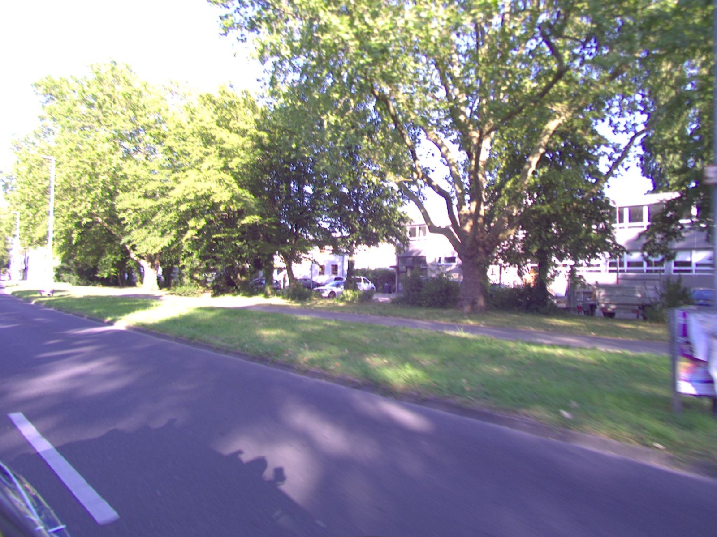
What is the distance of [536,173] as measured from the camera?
16.8 m

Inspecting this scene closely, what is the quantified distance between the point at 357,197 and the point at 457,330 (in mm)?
16258

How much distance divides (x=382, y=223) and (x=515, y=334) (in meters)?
16.6

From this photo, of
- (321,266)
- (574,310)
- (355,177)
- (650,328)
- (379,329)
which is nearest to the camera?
(379,329)

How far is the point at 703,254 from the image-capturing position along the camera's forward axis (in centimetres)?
3014

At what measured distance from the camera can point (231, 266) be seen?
34248 millimetres

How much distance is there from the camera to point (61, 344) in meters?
8.86

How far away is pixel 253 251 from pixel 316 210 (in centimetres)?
495

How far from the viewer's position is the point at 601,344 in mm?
8998

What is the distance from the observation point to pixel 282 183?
2868 cm

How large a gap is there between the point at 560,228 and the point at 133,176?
27.1 meters

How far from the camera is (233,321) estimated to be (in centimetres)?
1234

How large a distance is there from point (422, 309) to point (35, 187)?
112 ft

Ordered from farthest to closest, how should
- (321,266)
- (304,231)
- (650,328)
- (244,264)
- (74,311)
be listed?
(321,266) > (244,264) > (304,231) > (74,311) > (650,328)

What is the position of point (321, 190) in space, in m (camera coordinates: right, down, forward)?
(-2.45, -5.14, 30.55)

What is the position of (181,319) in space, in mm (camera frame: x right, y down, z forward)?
(-4846, 1368, 12501)

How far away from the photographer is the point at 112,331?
36.5ft

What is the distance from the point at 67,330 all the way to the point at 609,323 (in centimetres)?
1480

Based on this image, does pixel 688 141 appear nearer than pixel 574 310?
Yes

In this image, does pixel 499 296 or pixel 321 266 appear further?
pixel 321 266

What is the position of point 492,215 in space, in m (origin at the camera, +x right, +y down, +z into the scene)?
(5.66, -2.19, 18.66)

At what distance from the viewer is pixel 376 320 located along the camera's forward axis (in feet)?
44.0

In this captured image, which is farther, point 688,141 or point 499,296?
point 499,296
